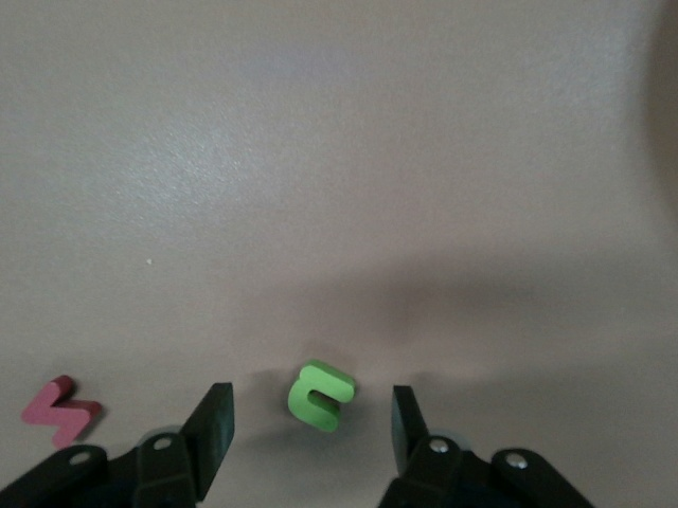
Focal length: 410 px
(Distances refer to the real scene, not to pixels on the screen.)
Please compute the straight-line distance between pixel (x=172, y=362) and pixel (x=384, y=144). 12.9 cm.
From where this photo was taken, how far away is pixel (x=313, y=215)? 17.1 cm.
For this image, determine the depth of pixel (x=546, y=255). 16.9 cm.
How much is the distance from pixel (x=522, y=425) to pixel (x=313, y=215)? 12.7 cm.
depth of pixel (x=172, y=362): 17.7 cm.
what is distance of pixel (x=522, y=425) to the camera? 17.4 cm.
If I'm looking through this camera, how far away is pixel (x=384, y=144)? 16.8 cm.
